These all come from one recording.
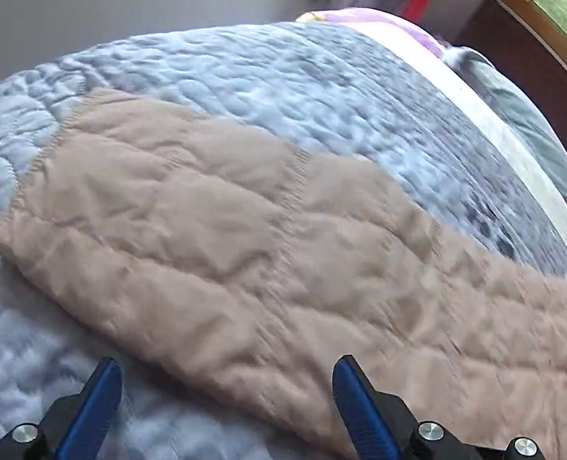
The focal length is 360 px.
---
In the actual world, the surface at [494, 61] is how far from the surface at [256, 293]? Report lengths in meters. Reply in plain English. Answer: Around 2.690 m, point to point.
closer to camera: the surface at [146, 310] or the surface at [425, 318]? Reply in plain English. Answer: Closer: the surface at [146, 310]
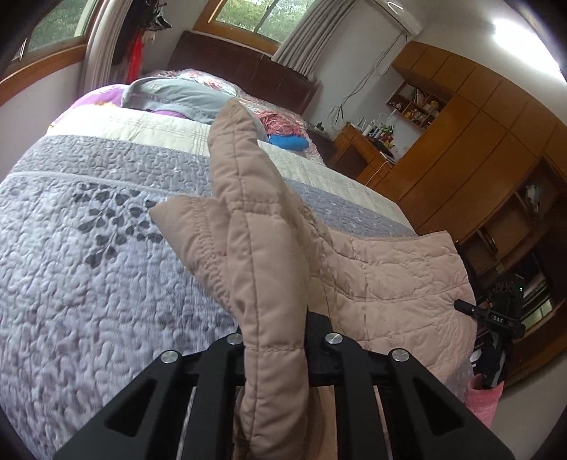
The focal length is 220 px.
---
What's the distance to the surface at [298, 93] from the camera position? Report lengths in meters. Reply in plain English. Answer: Roughly 2.257 m.
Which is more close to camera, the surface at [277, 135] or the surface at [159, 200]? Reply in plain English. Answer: That's the surface at [159, 200].
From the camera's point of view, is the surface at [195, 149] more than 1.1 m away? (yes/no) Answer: No
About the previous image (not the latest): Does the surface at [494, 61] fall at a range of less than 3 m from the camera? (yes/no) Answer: Yes
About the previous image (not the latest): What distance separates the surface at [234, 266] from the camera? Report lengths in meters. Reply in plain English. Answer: It's roughly 0.150 m from the lens.
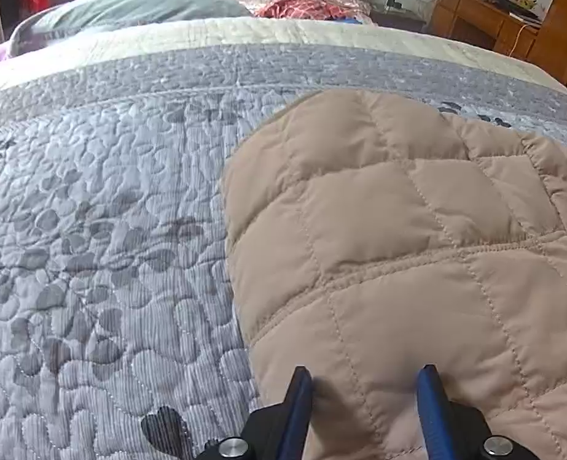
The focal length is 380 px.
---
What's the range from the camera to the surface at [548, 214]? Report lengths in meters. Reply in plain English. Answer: Its depth is about 0.154 m.
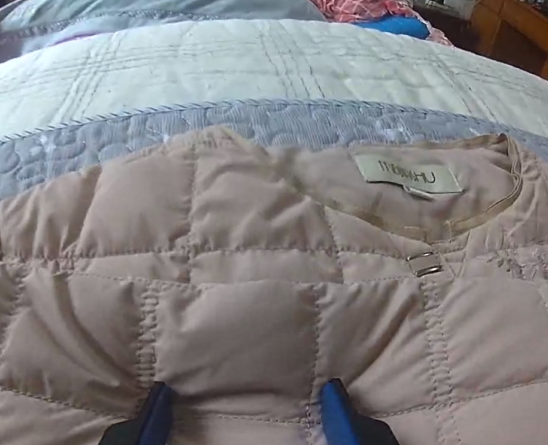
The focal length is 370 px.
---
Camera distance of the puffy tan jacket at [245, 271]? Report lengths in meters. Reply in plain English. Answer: 0.127 m, roughly.
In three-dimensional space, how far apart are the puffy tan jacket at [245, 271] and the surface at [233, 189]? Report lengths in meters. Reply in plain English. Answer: Roughly 0.040 m in a straight line.
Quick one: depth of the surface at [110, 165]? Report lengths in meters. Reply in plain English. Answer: It's about 0.158 m away.
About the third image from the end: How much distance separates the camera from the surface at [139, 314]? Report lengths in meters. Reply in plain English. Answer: Approximately 0.212 m.
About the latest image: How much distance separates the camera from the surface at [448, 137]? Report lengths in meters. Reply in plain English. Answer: It's roughly 0.231 m from the lens.
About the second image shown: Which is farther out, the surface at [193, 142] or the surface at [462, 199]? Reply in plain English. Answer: the surface at [462, 199]
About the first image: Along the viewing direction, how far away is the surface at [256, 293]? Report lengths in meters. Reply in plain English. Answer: It's roughly 0.150 m from the lens.
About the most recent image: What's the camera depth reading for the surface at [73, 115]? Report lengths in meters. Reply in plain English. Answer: The surface at [73, 115] sits about 0.230 m away.
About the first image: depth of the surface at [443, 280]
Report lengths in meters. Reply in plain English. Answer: 0.216 m, roughly.
